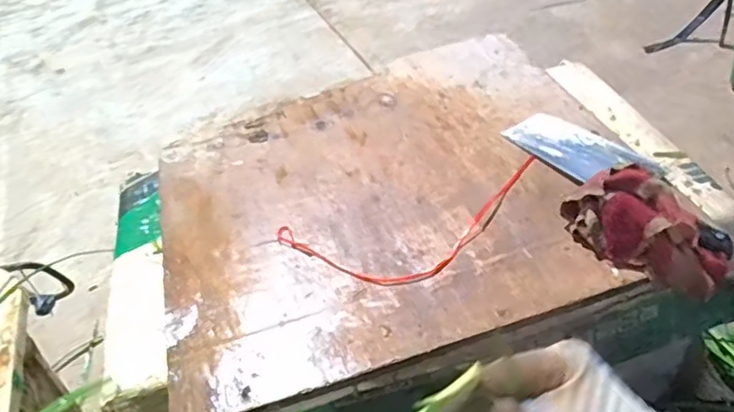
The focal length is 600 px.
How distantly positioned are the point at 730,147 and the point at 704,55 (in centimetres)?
38.8

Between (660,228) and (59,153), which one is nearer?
(660,228)

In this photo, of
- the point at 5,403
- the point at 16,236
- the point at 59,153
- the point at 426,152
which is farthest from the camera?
the point at 59,153

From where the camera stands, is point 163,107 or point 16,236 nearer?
point 16,236

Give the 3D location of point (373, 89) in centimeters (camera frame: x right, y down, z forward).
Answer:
(0.9, -16.4, 83.4)

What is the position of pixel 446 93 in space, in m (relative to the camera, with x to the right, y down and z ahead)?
(0.108, -0.154, 0.807)

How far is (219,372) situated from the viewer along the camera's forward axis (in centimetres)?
50.9

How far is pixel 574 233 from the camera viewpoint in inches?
22.80

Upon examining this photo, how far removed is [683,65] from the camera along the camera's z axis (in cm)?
147.3

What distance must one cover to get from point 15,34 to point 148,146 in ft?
3.54

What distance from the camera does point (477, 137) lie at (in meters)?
0.72

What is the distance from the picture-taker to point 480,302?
0.53 m

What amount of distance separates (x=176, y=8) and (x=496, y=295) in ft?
6.74

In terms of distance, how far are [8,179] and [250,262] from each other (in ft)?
3.90

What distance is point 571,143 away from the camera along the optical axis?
68.4 cm

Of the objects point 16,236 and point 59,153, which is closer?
point 16,236

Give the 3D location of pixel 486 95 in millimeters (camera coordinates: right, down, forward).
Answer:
(161, -149, 795)

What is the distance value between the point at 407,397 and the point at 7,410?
370 mm

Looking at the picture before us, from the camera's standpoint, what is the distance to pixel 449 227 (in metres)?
0.61

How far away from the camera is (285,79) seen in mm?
1729

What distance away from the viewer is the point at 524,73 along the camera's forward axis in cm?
83.1

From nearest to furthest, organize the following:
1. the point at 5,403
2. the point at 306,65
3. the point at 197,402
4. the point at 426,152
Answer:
the point at 197,402 → the point at 5,403 → the point at 426,152 → the point at 306,65

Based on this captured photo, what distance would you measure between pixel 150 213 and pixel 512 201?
0.41 meters
